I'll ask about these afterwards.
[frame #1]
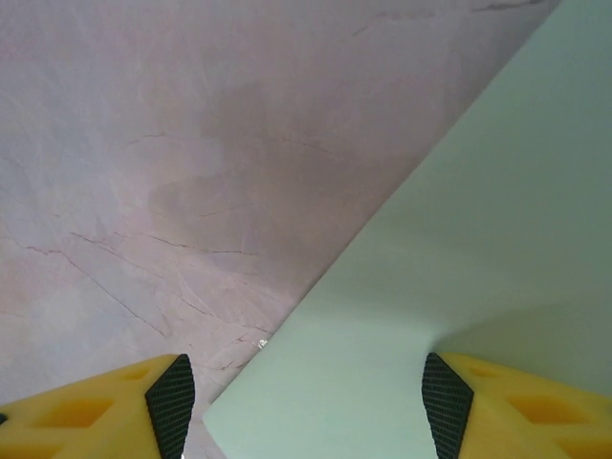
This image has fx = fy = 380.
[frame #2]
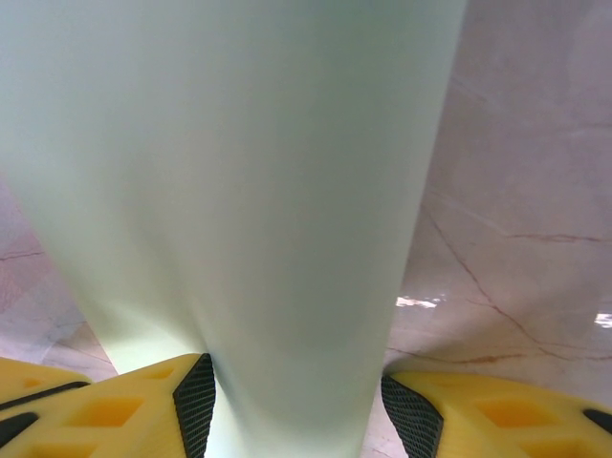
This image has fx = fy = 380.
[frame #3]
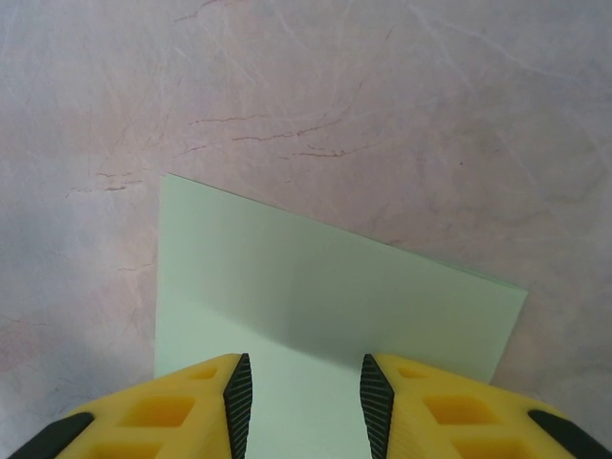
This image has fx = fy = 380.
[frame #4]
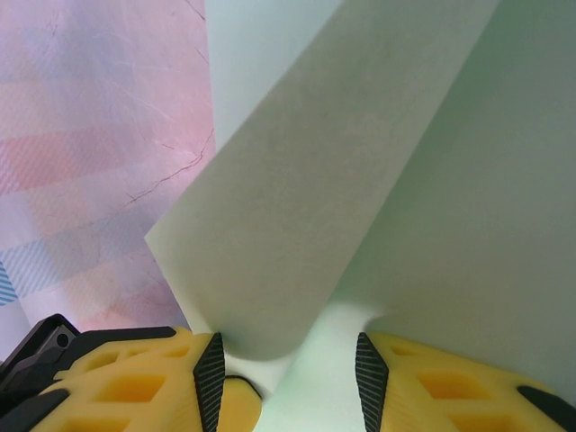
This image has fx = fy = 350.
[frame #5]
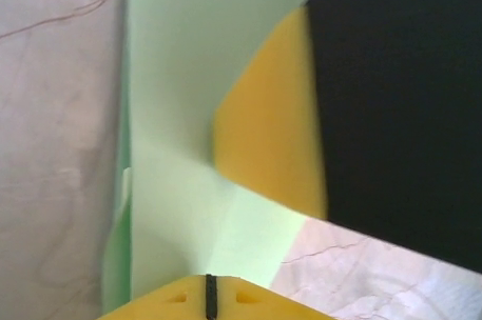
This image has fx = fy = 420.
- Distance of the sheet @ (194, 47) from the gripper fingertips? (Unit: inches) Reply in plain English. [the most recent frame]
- I estimate 2.4 inches.
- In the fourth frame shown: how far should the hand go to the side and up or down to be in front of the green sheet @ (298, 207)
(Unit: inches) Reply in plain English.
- 0.1 inches right and 1.5 inches up, then it's aligned.
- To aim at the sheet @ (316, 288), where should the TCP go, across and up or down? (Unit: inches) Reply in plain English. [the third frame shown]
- 0.1 inches right and 0.7 inches up to line up with the sheet @ (316, 288).
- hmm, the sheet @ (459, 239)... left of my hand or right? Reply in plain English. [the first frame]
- Confirmed: right.
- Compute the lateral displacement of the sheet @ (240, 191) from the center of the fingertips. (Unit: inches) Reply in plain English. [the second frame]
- About 0.4 inches left.
